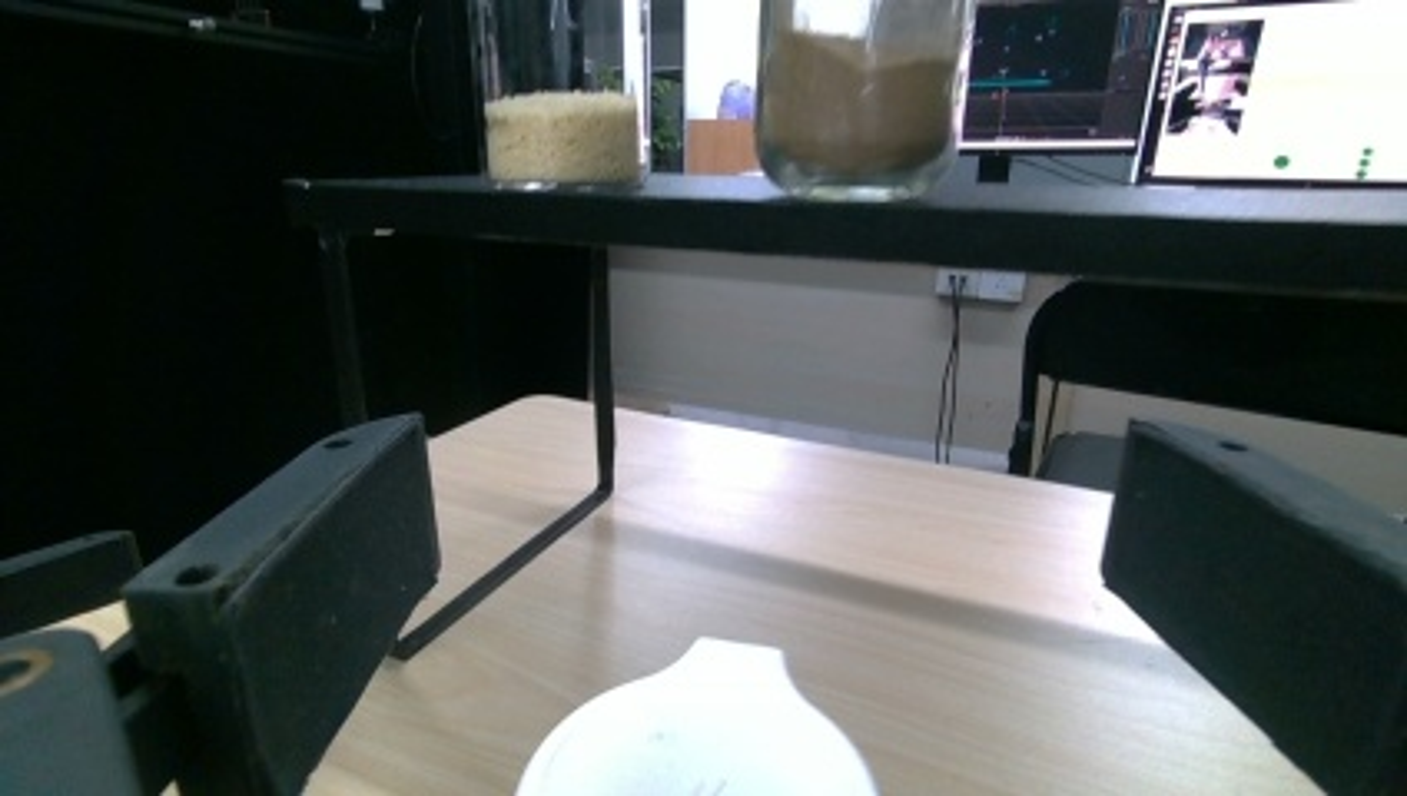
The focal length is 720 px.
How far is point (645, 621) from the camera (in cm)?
37.1
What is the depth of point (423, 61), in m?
1.466
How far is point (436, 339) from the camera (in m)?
1.664
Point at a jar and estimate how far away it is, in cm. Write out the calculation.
Location: (861, 58)
Edge pixels: (758, 99), (960, 99)
Apparent span = 960 - 758 = 202 px
Actual span ≈ 5.5 cm
Depth = focal length × actual span / apparent span = 720 × 5.5 / 202 = 19.6 cm
